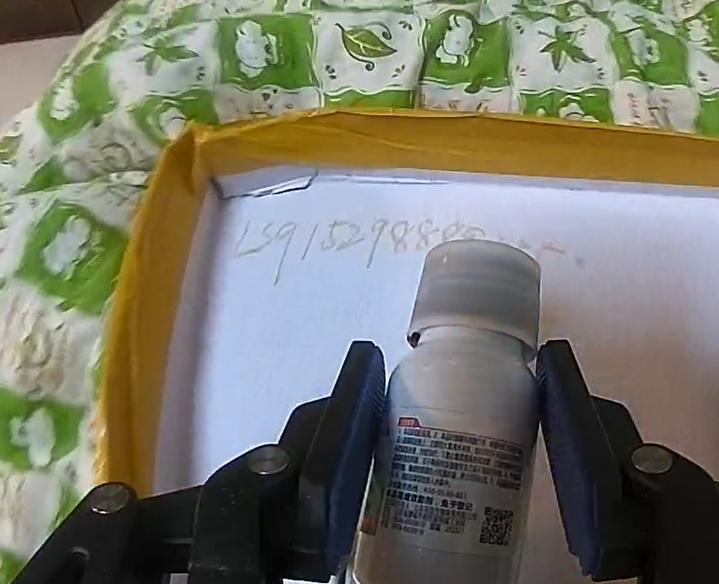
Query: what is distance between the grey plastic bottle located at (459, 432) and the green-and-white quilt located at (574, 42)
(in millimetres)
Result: 198mm
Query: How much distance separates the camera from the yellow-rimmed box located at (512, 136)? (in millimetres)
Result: 189mm
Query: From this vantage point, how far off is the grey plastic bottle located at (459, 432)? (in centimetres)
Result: 9.4cm
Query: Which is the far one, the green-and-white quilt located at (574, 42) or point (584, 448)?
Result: the green-and-white quilt located at (574, 42)
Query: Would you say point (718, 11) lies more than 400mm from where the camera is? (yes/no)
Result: no
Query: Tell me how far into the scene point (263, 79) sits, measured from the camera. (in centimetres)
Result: 21.6cm
